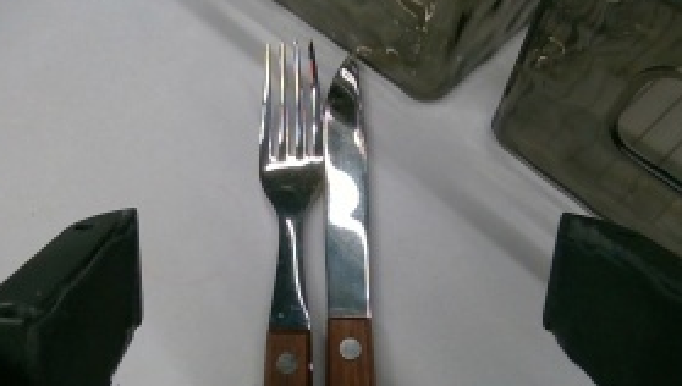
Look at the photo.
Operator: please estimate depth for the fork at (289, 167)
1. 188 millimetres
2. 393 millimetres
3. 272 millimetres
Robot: 1. 188 millimetres
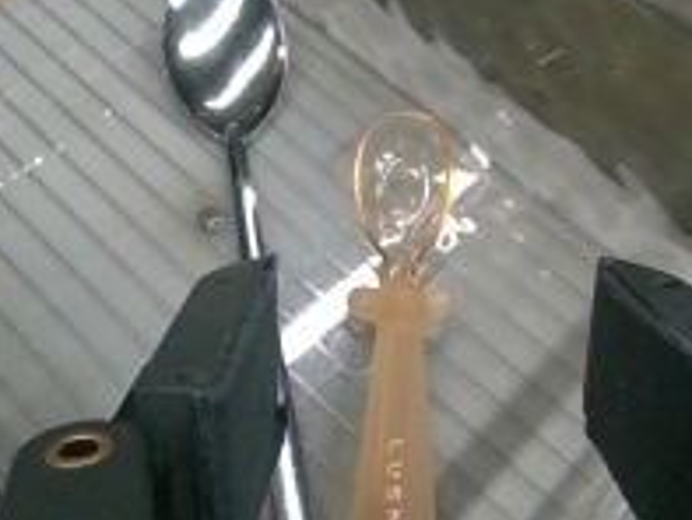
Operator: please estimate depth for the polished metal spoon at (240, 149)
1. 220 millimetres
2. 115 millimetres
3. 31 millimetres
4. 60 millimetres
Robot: 1. 220 millimetres
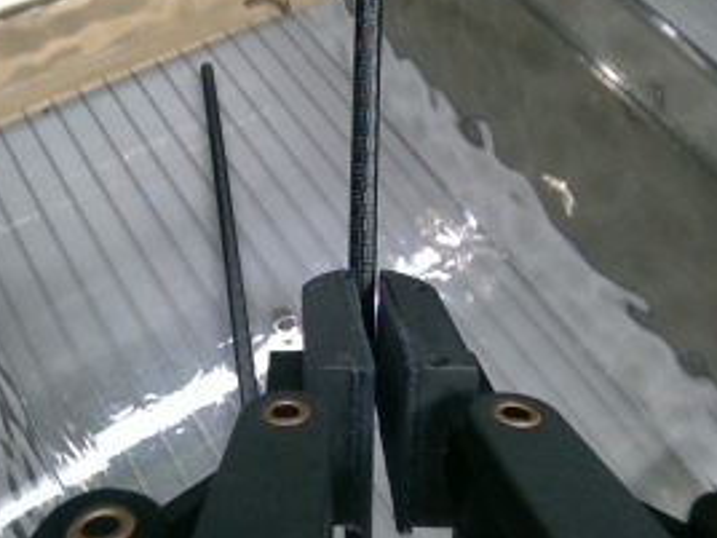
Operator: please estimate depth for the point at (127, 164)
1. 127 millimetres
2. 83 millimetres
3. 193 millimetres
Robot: 3. 193 millimetres
